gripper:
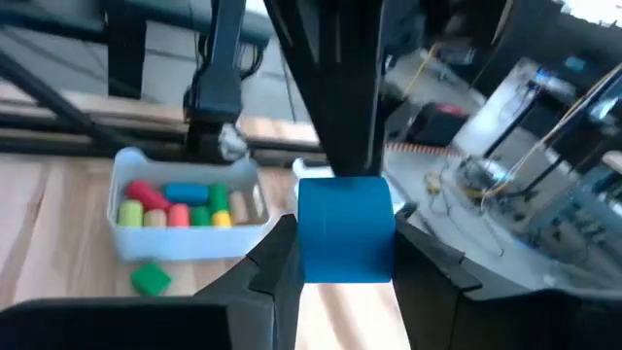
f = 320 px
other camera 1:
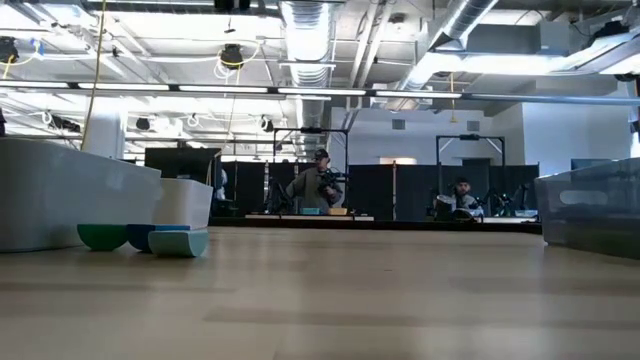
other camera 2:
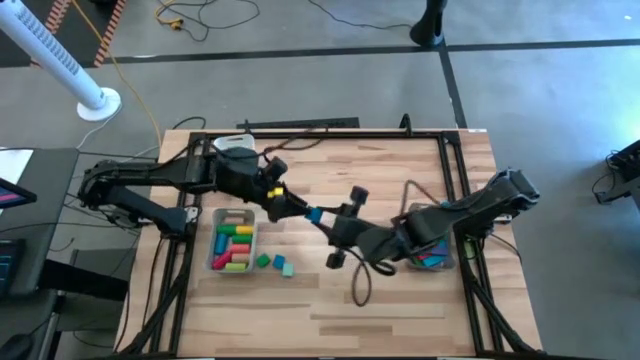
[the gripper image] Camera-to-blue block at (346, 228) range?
9.5 centimeters
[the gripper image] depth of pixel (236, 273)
6.8 centimeters
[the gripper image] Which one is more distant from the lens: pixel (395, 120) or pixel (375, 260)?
pixel (395, 120)
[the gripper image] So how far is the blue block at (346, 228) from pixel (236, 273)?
3.9 centimeters
